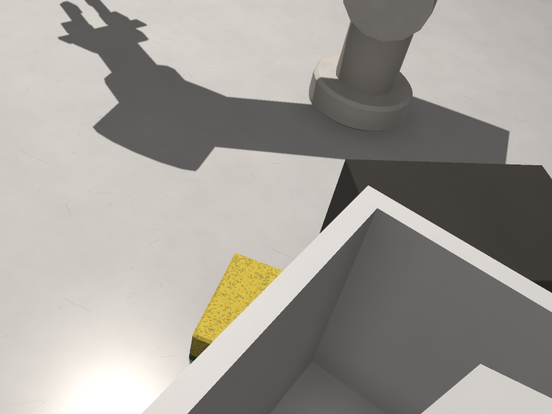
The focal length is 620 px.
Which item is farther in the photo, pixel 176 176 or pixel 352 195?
pixel 176 176

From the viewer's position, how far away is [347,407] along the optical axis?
45.3 centimetres

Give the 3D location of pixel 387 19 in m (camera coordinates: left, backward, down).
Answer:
(-0.113, -0.628, -0.190)

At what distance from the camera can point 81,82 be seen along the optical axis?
678 mm

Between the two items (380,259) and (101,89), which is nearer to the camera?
(380,259)

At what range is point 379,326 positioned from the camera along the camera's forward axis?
412 millimetres

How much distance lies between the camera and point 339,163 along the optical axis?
26.12 inches

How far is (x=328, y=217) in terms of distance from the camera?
55.7cm

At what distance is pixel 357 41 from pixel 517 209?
0.269 metres

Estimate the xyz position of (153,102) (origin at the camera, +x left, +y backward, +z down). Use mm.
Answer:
(134, -677, -114)

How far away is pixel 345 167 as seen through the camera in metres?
0.517

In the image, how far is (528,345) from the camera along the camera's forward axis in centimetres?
34.8

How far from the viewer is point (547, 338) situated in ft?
1.110

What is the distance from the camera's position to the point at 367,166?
515mm

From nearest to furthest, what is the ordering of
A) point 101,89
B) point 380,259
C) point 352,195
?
point 380,259, point 352,195, point 101,89

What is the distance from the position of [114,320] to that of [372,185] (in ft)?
0.748

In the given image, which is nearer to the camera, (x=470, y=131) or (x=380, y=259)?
(x=380, y=259)

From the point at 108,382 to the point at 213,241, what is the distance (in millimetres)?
160

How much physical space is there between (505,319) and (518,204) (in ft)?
0.641

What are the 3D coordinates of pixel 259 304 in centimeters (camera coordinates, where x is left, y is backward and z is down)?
(0.8, -29.5, 4.6)

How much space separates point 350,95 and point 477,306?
391 millimetres

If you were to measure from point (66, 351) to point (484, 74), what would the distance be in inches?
26.85

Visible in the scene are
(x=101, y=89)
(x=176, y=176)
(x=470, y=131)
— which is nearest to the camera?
(x=176, y=176)
